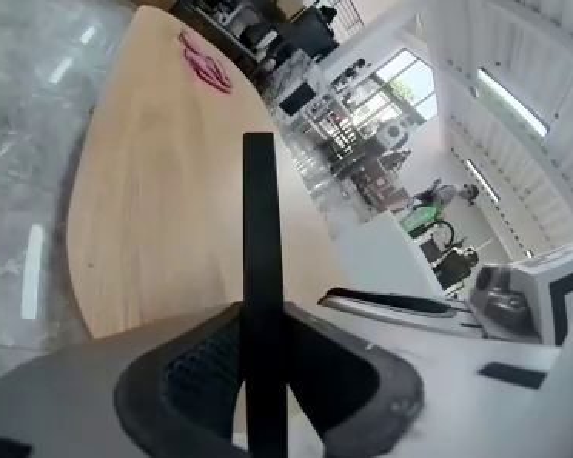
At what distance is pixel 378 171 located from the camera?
476.7 cm

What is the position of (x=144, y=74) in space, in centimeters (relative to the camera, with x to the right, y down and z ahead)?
(-21.2, -22.8, 26.2)

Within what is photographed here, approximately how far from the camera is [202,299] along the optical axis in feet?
0.644

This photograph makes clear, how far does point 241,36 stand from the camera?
222.0 cm

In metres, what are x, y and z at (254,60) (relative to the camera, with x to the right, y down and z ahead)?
(-0.276, -1.625, 1.888)

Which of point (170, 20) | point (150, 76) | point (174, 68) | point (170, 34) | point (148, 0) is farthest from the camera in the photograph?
point (148, 0)

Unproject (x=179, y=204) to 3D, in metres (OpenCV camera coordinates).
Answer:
(-0.110, -0.024, 0.223)

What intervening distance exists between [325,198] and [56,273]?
240.5 centimetres

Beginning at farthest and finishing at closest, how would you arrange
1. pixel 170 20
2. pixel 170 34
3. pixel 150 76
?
pixel 170 20 > pixel 170 34 > pixel 150 76

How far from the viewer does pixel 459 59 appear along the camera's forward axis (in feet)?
8.778

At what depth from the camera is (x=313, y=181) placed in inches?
98.05

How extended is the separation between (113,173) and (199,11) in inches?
82.09

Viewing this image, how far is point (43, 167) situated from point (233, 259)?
25.69 inches

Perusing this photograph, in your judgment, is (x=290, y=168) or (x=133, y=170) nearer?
(x=133, y=170)

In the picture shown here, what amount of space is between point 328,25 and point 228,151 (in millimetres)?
3132

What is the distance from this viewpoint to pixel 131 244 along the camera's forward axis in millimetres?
161

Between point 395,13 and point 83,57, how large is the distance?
3.387m

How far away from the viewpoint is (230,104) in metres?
0.483

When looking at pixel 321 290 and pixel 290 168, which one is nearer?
pixel 321 290

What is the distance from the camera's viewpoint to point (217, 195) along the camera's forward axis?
0.931ft

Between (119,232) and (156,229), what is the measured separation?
0.035 m

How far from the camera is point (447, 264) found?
293.0 cm

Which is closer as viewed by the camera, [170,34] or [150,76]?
[150,76]
